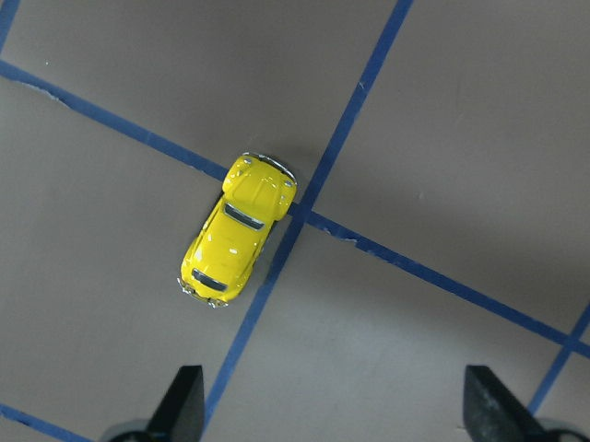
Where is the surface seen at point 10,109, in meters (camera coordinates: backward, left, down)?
(-0.298, 0.201, -0.080)

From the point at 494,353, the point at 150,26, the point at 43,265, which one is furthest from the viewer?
the point at 494,353

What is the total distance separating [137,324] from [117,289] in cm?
3.1

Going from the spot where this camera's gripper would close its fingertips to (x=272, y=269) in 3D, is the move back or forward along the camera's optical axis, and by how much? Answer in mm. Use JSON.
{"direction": "forward", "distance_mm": 165}

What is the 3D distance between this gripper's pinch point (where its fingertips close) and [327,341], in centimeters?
17.9

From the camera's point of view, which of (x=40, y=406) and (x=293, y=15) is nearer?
(x=293, y=15)

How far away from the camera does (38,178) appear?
0.31m

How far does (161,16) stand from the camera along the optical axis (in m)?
0.29

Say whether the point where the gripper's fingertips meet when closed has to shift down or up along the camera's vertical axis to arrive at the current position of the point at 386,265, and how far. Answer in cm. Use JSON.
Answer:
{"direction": "up", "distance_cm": 2.4}

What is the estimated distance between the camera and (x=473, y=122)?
12.27 inches

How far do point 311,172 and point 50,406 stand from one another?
0.28 m

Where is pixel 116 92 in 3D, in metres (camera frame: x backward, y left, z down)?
(-0.299, 0.126, -0.091)

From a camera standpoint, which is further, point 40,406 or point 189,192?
point 40,406

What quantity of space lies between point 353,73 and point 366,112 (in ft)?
0.10

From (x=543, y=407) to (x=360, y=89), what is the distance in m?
0.30

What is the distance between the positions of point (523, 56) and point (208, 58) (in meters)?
0.22

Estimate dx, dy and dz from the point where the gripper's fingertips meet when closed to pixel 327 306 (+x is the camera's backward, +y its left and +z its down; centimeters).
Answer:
(-17.1, -1.1, 0.7)

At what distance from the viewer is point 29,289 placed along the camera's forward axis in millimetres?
320

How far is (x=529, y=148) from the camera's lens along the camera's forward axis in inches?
12.45

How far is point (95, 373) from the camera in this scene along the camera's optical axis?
0.33m

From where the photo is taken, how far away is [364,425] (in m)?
0.35

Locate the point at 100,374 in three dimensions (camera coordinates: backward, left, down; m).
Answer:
(-0.333, 0.154, 0.118)

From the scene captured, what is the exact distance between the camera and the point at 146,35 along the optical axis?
293 mm

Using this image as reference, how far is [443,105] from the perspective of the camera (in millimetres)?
309

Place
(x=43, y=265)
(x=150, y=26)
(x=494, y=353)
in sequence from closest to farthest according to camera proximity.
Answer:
1. (x=150, y=26)
2. (x=43, y=265)
3. (x=494, y=353)

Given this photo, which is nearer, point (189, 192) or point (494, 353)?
point (189, 192)

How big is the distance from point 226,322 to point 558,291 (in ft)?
0.86
